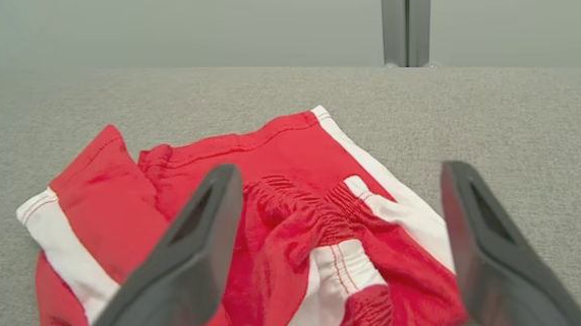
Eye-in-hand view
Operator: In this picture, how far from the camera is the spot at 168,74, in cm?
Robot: approx. 54 centimeters
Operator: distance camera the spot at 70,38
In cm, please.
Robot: approx. 94 centimeters
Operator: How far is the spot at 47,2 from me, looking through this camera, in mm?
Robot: approx. 910 millimeters
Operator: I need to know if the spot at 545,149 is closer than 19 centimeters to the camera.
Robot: no
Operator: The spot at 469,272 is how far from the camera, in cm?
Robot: approx. 9 centimeters
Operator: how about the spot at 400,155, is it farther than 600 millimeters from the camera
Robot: no
